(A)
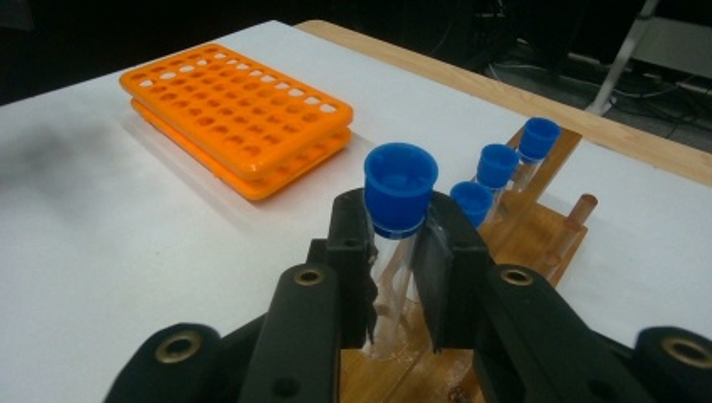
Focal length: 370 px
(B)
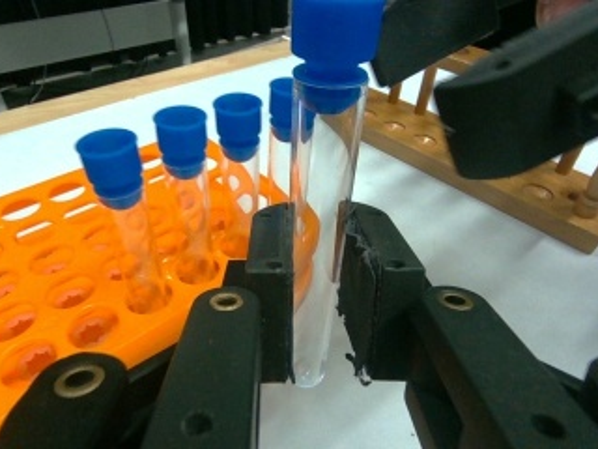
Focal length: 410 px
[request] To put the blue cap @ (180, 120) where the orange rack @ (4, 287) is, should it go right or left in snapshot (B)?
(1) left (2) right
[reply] (1)
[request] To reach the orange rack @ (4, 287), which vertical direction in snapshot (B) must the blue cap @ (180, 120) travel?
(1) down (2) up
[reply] (1)
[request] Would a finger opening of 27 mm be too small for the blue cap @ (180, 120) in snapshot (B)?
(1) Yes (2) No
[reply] (2)
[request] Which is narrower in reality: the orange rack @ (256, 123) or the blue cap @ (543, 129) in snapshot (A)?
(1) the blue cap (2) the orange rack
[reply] (1)
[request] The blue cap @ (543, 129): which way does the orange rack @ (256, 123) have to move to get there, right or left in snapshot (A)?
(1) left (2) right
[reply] (2)
